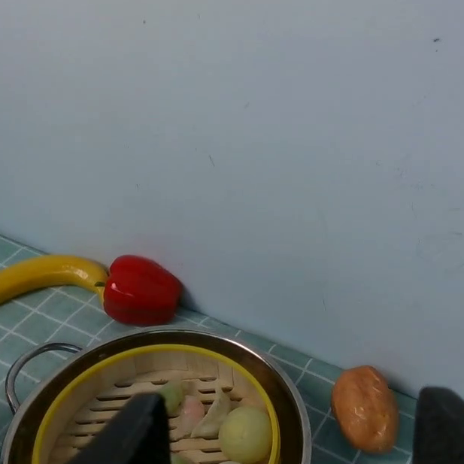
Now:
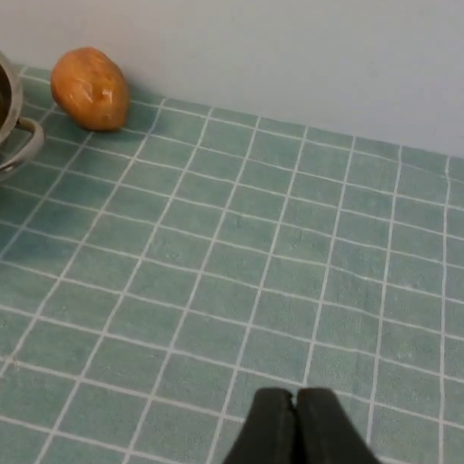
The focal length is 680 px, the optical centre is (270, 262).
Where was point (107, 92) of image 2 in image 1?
[381, 430]
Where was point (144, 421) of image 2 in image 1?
out of view
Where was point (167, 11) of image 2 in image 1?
[442, 351]
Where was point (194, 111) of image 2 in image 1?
hidden
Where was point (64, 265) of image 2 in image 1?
out of view
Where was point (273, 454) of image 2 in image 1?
on the gripper
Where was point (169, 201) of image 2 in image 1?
out of view
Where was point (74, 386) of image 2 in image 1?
out of view
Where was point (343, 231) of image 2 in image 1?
out of view
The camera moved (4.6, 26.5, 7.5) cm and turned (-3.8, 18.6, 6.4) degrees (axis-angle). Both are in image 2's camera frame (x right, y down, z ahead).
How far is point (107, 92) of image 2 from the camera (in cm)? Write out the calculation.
Match in image 1: (381, 430)
Lens distortion: small
Without the rotation = (381, 430) rotated by (3.8, -18.6, -6.4) degrees = (174, 381)
Shift in y = 381 − 92 = 289 px
Pixels from centre = 381 − 262 = 119 px
Depth = (focal length × move down − pixels from centre × move ahead) / shift = (680 × 26.5 − 119 × 7.5) / 289 = (18020 − 892.5) / 289 = 17127.5 / 289 = 59.3 cm
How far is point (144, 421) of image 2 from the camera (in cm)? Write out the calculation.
Match in image 1: out of view, so can't triangulate
Estimated depth ≈ 43.0 cm
